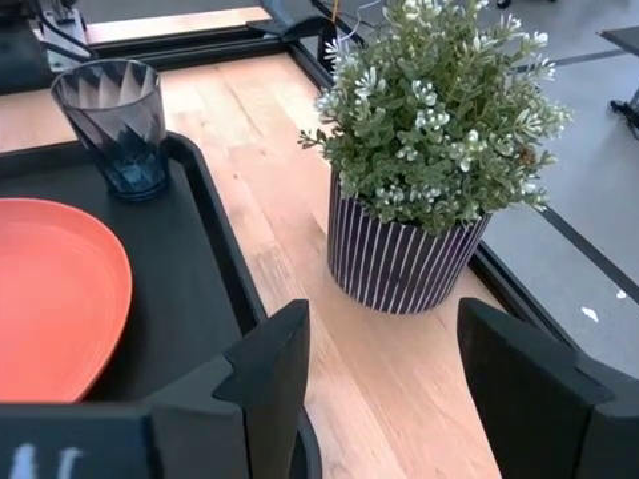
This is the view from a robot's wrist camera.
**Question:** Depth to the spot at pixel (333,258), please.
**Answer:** 38.8 cm

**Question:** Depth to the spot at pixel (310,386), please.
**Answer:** 33.1 cm

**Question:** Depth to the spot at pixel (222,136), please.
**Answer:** 53.7 cm

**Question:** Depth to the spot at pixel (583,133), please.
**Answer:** 226.4 cm

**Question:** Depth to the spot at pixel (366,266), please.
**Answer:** 34.5 cm

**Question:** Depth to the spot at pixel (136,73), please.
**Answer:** 41.8 cm

